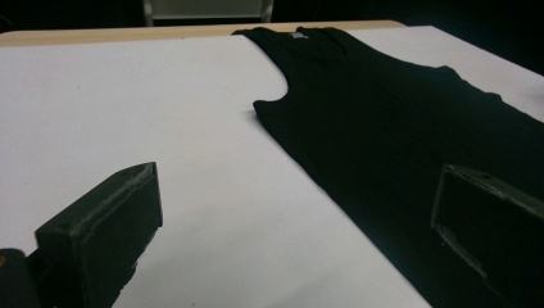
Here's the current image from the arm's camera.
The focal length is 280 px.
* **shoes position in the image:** Not visible.
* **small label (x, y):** column 299, row 35
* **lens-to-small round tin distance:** Small round tin not found.
